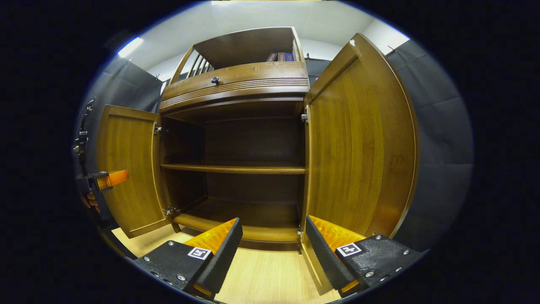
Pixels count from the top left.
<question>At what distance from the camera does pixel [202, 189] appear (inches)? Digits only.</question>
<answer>28.3</answer>
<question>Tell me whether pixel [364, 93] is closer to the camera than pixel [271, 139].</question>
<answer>yes</answer>
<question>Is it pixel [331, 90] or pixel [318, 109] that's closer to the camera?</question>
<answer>pixel [331, 90]</answer>
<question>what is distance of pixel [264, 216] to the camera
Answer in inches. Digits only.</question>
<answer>22.4</answer>
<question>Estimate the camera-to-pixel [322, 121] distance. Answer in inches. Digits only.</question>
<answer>9.0</answer>
